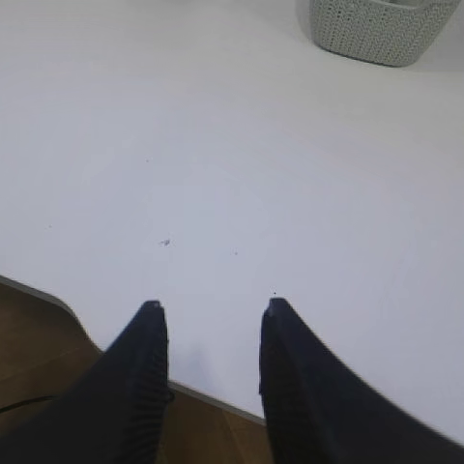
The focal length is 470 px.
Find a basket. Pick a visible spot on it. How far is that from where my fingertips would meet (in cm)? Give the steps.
Where the fingertips would meet: pixel (211, 313), depth ~ 12.1 cm
Basket: pixel (385, 33), depth ~ 48.7 cm
Forward = object depth - fingertip depth = 48.7 - 12.1 = 36.6 cm
Right of the fingertips ~ 17.4 cm
Down from the fingertips ~ -20.9 cm
Distance = sqrt(forward**2 + right**2 + down**2) = sqrt(36.6**2 + 17.4**2 + (-20.9)**2) = 45.6 cm
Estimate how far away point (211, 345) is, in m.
0.337
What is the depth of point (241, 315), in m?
0.351
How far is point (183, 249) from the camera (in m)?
0.378
